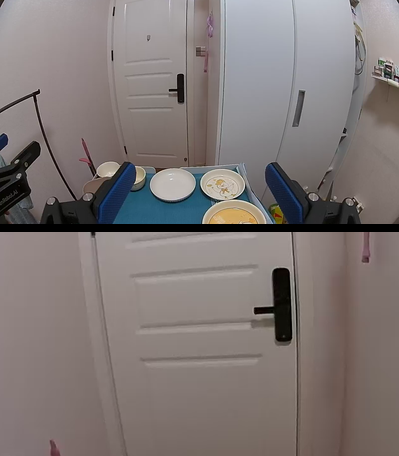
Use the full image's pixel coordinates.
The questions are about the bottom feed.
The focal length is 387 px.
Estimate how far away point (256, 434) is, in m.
1.55
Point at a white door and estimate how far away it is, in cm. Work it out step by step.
Location: (198, 266)
Edges: (100, 280), (294, 262)
Apparent size = sqrt((294 - 100)**2 + (280 - 262)**2) = 195 px
Real size ~ 73.4 cm
Distance from the camera = focal length * real size / apparent size = 387 * 73.4 / 195 = 145.7 cm
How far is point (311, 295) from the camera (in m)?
1.35
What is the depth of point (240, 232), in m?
1.32
